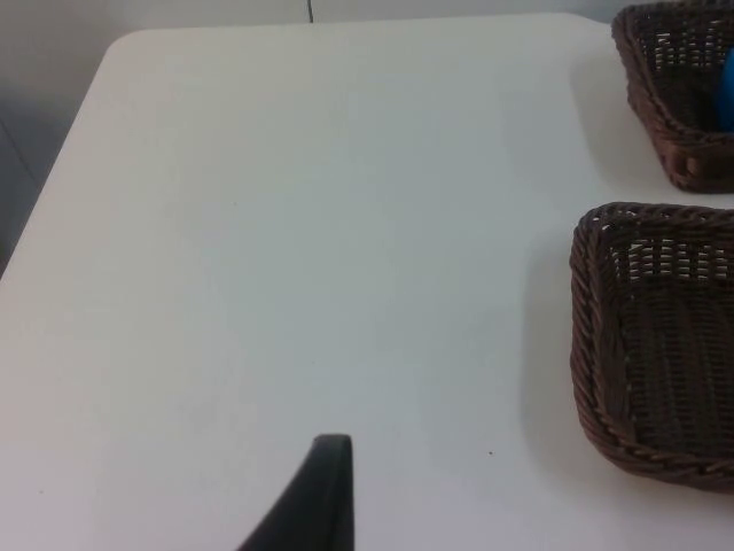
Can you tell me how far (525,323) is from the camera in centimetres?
48.6

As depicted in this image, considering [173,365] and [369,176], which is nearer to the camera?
[173,365]

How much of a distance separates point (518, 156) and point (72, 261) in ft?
1.22

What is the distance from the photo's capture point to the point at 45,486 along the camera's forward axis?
42.8 cm

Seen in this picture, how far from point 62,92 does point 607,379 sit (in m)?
0.70

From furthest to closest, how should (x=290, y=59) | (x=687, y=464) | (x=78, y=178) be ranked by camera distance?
(x=290, y=59) → (x=78, y=178) → (x=687, y=464)

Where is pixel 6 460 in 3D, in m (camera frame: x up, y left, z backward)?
(-0.107, 0.226, -0.441)

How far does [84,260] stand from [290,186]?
172mm

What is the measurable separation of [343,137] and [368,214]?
10.2 cm

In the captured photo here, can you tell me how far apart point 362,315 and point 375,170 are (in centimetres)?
15.6

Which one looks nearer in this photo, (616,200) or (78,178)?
(616,200)

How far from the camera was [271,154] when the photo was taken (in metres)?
0.62

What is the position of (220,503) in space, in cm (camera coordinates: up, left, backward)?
(-12.6, 8.8, -41.5)

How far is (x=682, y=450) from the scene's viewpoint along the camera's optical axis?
0.41 m

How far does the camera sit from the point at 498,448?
1.401ft

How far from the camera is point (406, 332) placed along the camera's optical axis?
48.6 cm

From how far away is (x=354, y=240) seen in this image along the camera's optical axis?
0.55 metres

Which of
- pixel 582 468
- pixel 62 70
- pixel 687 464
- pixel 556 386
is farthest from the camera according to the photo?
pixel 62 70

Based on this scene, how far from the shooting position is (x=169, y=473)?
429mm

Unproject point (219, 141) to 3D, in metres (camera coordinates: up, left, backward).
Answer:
(0.132, 0.136, -0.633)

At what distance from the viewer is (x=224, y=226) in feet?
1.85

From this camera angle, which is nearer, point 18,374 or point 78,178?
point 18,374

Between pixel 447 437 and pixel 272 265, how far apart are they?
19.2 centimetres
